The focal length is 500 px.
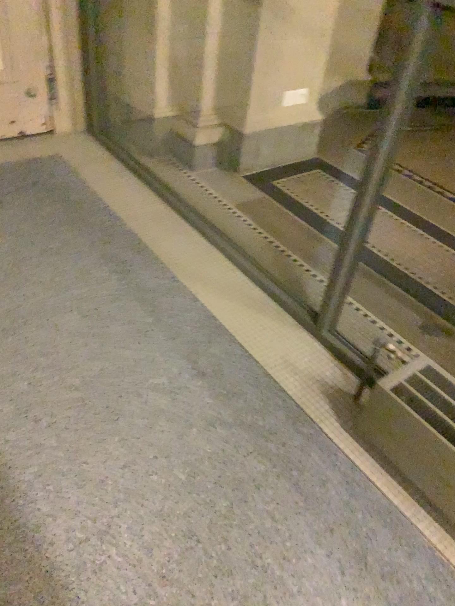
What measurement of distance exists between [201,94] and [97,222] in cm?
97

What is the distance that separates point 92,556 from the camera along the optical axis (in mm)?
1220

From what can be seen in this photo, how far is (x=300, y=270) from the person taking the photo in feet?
7.43

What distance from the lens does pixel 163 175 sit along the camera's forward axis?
2.74 metres

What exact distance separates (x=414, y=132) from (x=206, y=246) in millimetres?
2383

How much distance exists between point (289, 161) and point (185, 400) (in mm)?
1922

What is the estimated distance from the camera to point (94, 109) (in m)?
3.10

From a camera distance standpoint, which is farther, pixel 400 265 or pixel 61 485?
pixel 400 265

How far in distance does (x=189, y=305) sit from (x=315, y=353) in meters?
0.51

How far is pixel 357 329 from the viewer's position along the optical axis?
5.94ft

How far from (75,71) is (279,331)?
2041 mm

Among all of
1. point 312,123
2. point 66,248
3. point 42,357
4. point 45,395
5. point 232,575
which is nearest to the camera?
point 232,575

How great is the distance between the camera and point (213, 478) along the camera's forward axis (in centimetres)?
141

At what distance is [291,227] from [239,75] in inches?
36.1

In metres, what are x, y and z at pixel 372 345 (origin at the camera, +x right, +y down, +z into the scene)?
(0.51, 0.17, 1.76)

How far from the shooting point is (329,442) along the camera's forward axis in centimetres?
154

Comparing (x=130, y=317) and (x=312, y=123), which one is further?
(x=312, y=123)

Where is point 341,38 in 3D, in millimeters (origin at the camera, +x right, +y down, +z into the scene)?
(796, -1797, 3484)

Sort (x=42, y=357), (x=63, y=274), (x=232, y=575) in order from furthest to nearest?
(x=63, y=274), (x=42, y=357), (x=232, y=575)

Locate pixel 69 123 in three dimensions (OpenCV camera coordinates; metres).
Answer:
(-0.95, -1.05, 3.03)

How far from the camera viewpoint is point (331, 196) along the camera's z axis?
2816 millimetres

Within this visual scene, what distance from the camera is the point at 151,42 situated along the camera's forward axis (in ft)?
8.71

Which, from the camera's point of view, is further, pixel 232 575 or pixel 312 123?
pixel 312 123
